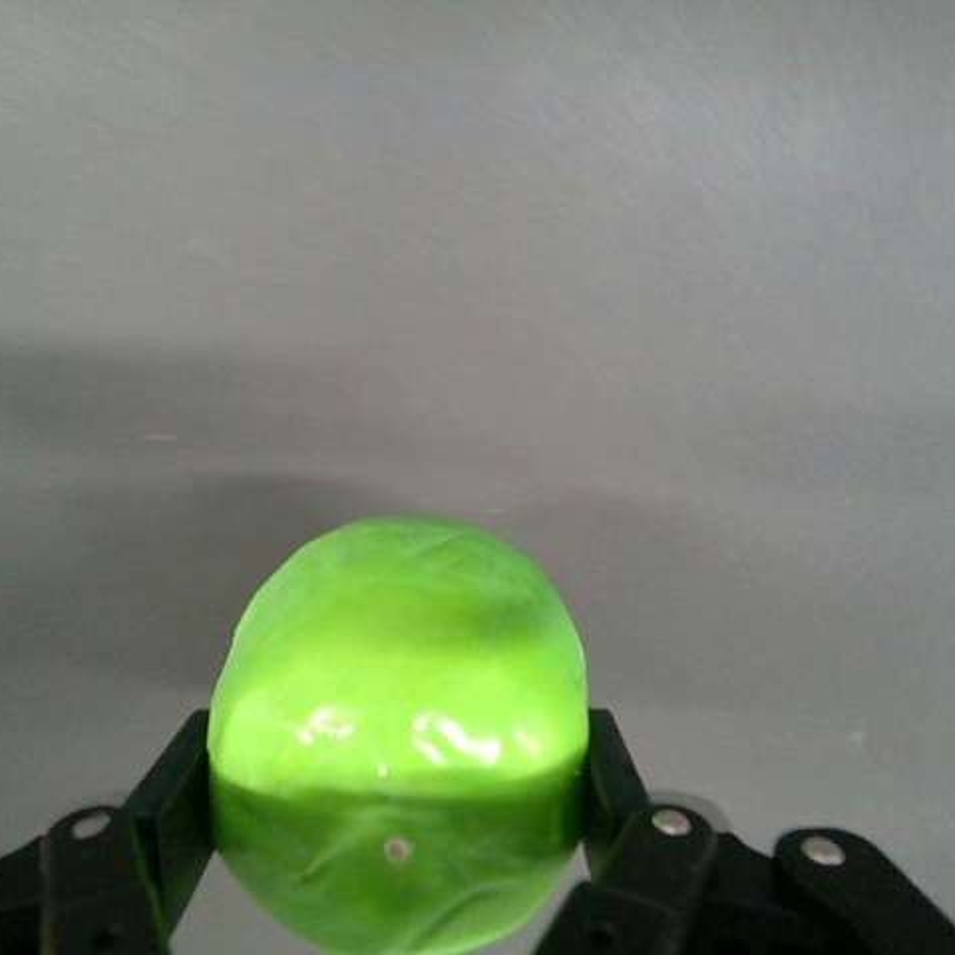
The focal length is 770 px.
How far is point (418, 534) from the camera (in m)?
0.156
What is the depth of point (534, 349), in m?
0.255
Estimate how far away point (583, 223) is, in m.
0.243
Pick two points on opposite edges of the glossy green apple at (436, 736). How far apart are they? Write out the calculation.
Real size ≈ 6.5 cm
Edge pixels: (209, 736), (585, 736)
Size in pixels = 585 − 209 = 376 px
